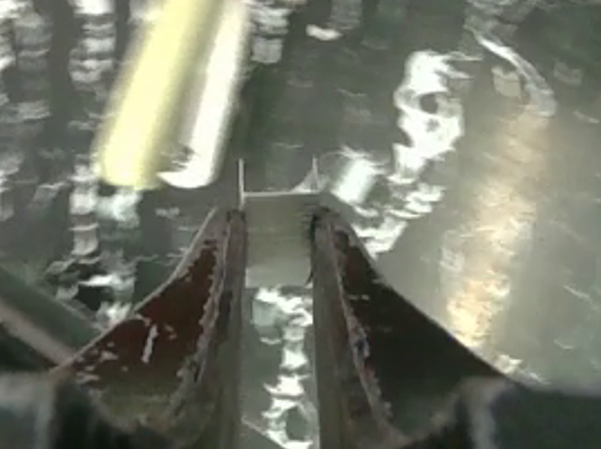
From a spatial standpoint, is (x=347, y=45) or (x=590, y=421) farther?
(x=347, y=45)

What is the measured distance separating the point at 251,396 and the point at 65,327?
5.44 inches

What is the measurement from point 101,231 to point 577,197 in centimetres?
26.6

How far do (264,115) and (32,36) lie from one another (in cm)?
17.6

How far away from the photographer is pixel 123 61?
1.523 ft

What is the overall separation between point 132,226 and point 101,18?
0.115m

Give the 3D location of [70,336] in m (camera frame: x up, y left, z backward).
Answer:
(-0.064, 0.134, -0.520)

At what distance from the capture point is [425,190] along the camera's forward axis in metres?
0.374

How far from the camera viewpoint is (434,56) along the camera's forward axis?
36.2 cm

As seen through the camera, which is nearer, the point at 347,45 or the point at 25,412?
the point at 25,412

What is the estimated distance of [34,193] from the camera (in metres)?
0.520

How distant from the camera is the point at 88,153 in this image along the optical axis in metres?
0.488

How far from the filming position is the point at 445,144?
1.197ft

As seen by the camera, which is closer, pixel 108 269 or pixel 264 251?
pixel 264 251

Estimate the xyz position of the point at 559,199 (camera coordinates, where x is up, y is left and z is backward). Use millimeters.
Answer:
(10, -100, -341)

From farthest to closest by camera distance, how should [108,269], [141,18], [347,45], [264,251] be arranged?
[108,269] → [141,18] → [347,45] → [264,251]

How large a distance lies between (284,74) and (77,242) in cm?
17.5

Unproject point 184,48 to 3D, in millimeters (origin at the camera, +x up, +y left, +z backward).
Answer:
(80, 53, -391)

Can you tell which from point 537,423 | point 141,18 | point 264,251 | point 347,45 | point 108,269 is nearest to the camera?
point 537,423

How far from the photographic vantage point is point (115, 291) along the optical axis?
490mm

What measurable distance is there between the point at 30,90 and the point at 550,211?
1.036 feet

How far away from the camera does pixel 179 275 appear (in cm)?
11.3

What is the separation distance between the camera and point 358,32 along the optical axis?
38.0 centimetres
